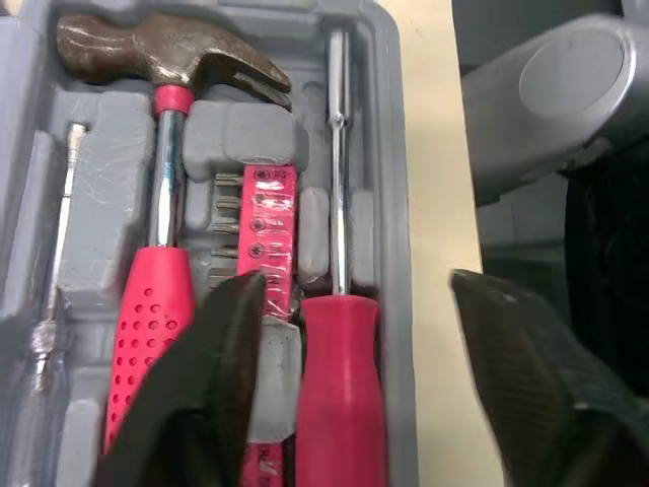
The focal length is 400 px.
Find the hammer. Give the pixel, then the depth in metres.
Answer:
(163,203), 0.117 metres

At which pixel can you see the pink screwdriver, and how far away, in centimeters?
(338,387), 10.3 centimeters

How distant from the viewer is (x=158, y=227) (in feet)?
0.379

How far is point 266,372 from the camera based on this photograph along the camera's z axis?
0.352 feet

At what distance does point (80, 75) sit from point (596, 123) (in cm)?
24.9

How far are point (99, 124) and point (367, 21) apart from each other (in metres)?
0.092

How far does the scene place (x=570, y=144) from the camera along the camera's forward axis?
0.235 m

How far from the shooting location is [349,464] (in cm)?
9.9

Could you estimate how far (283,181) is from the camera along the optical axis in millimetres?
120

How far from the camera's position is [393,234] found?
0.121 metres

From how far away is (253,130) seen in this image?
0.121 metres

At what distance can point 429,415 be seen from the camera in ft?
0.410

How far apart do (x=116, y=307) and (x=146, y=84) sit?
0.073 m

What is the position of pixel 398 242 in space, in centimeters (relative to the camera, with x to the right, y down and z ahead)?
(2.2, -0.1, 12.1)

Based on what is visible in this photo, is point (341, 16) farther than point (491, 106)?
No

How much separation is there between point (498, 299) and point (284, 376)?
0.059 meters

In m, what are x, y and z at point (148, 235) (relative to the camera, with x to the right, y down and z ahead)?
(-0.052, -0.003, 0.116)

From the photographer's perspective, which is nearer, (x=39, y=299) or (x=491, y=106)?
(x=39, y=299)

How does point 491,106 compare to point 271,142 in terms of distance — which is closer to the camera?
point 271,142
